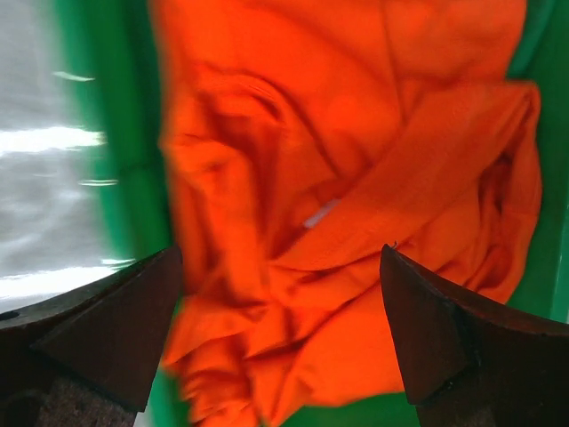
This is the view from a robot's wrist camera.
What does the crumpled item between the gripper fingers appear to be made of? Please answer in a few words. Soft woven or knitted fabric
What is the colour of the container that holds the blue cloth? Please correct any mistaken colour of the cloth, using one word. Orange
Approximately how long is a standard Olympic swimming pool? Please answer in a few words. Fifty metres
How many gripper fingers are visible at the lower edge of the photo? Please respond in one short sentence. There are two gripper fingers visible.
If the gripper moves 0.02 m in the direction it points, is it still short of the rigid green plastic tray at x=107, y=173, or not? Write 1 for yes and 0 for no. 1
